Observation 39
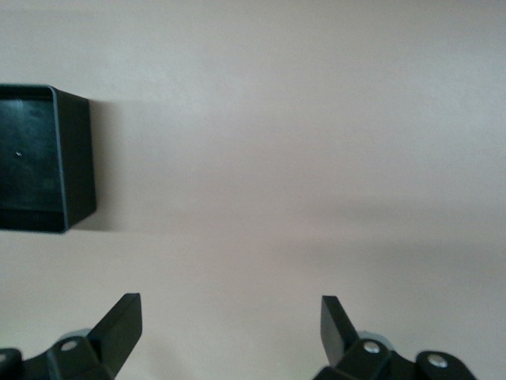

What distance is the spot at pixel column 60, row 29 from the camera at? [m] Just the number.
0.556
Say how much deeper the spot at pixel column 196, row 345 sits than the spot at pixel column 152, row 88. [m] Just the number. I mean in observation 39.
0.090
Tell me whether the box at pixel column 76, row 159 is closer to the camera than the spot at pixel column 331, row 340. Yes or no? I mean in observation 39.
No.
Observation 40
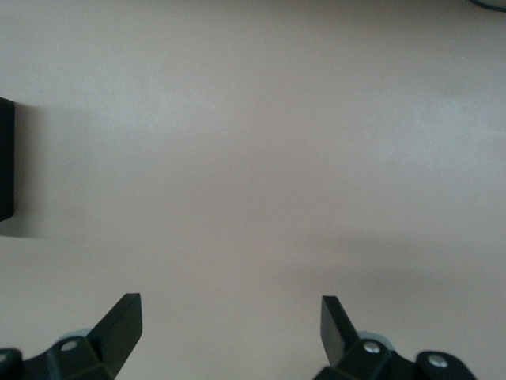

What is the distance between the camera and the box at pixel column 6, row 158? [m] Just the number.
0.557
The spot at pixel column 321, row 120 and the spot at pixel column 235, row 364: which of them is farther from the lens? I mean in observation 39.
spot at pixel column 235, row 364
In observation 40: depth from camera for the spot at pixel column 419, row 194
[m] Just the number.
0.586
